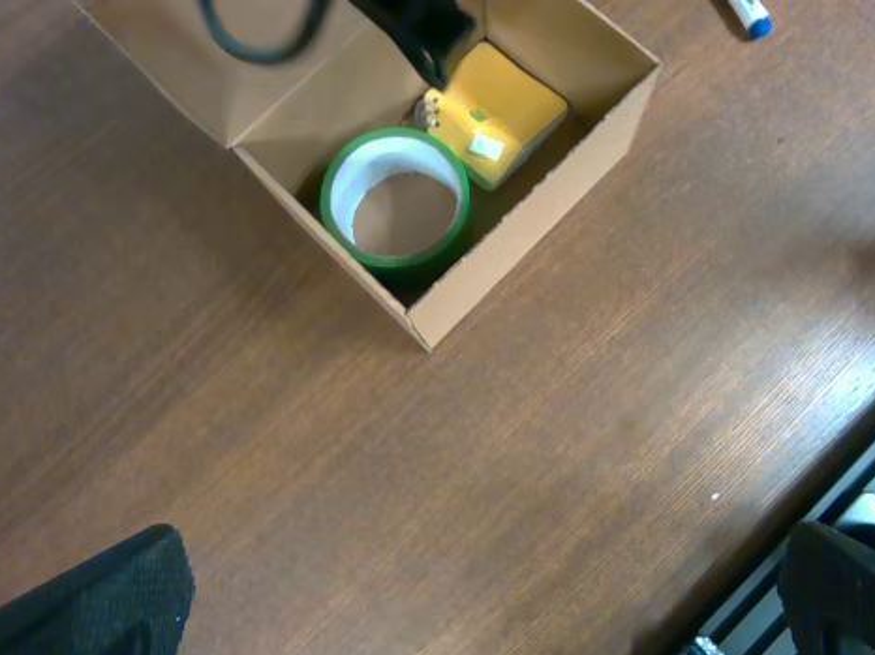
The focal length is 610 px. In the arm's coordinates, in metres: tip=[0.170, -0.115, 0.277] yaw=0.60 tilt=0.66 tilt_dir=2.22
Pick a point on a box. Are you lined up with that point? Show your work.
Box: at (286, 111)
Spot straight below the gripper: (507, 485)
Gap right in the picture ≈ -0.121 m
Gap up in the picture ≈ 0.199 m
Picture right, in the arm's axes = (cos(yaw), sin(yaw)) = (cos(0.60), sin(0.60)) = (0.825, 0.565)
Picture up, in the arm's axes = (-sin(yaw), cos(yaw)) = (-0.565, 0.825)
Move = gap right × picture right + gap up × picture up = -0.121 × (0.825, 0.565) + 0.199 × (-0.565, 0.825) = (-0.212, 0.096) m
Target = tip + move = (0.170, -0.115) + (-0.212, 0.096) = (-0.042, -0.019) m
Length of the move = √((-0.212)² + 0.096²) = 0.233 m
Lined up (within 0.02 m)? 0.233 ≥ 0.02, so no
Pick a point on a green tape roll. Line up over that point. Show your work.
Green tape roll: at (399, 151)
Spot straight below the gripper: (507, 485)
Gap right in the picture ≈ -0.069 m
Gap up in the picture ≈ 0.204 m
Picture right, in the arm's axes = (cos(yaw), sin(yaw)) = (cos(0.60), sin(0.60)) = (0.825, 0.565)
Picture up, in the arm's axes = (-sin(yaw), cos(yaw)) = (-0.565, 0.825)
Move = gap right × picture right + gap up × picture up = -0.069 × (0.825, 0.565) + 0.204 × (-0.565, 0.825) = (-0.172, 0.129) m
Target = tip + move = (0.170, -0.115) + (-0.172, 0.129) = (-0.002, 0.014) m
Length of the move = √((-0.172)² + 0.129²) = 0.215 m
Lined up before the move (within 0.02 m)? 0.215 ≥ 0.02, so no
